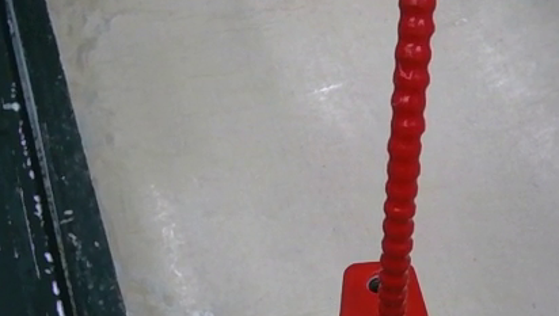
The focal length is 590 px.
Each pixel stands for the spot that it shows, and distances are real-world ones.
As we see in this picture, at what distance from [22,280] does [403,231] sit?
34.7cm

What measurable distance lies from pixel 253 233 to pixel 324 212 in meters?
0.046

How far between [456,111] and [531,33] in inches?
2.92

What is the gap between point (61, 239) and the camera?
39.9 cm

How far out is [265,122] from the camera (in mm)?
391

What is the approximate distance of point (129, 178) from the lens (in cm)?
40.2

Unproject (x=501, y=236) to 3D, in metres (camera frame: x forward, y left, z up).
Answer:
(0.327, -0.130, -0.046)

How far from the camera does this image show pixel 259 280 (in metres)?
0.357

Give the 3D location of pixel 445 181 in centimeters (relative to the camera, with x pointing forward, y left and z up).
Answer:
(34.8, -10.1, -1.4)

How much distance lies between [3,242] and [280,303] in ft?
0.596

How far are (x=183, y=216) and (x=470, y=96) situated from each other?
0.638 feet

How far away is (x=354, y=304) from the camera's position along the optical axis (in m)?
0.126

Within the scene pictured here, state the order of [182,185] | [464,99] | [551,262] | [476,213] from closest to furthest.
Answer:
[551,262]
[476,213]
[464,99]
[182,185]

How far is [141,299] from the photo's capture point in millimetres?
372

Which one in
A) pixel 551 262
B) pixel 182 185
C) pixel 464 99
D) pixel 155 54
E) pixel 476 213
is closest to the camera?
pixel 551 262

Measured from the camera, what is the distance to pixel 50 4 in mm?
465

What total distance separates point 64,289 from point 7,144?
0.358ft

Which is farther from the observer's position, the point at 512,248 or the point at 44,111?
the point at 44,111

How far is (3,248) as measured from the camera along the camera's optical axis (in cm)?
40.1

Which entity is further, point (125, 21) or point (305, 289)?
point (125, 21)

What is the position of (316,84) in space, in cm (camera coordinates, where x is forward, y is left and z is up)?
(39.1, -2.6, 4.7)

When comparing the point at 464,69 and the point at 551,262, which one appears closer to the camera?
the point at 551,262

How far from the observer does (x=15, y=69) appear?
448 millimetres
